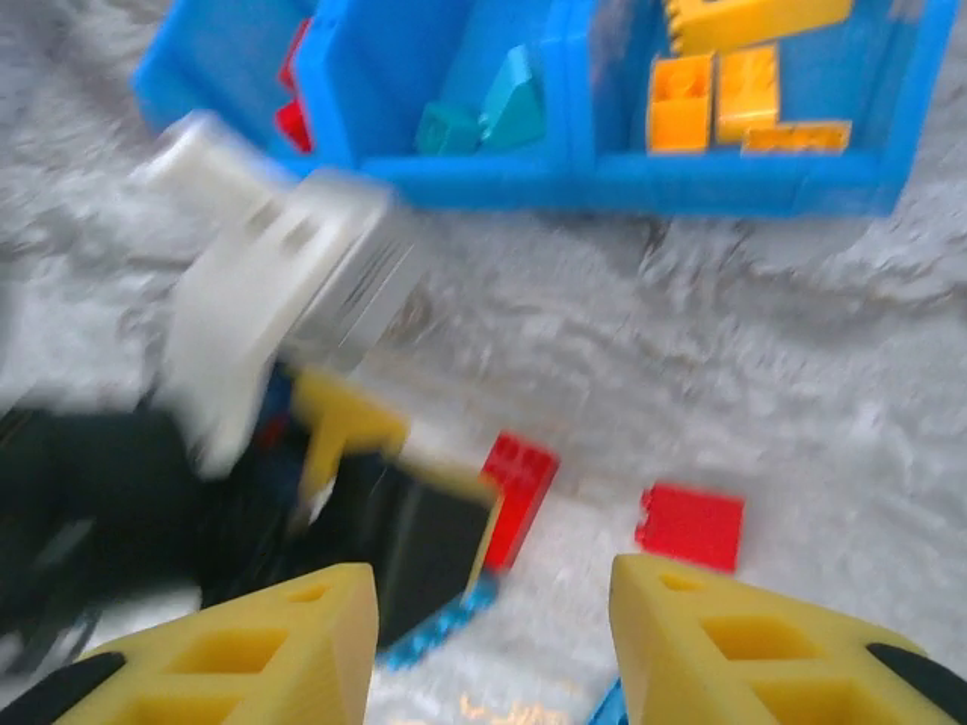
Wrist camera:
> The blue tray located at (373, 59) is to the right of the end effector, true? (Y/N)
N
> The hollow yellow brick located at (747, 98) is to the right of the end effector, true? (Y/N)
Y
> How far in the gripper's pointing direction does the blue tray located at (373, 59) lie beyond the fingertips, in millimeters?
About 343 millimeters
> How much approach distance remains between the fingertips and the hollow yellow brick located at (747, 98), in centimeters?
About 29.4 centimeters
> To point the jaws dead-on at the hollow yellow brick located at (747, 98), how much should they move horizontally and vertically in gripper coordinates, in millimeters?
Right by 148 millimeters, then up by 66 millimeters
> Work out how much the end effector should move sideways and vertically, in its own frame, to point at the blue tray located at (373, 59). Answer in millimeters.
Left by 70 millimeters, then up by 87 millimeters
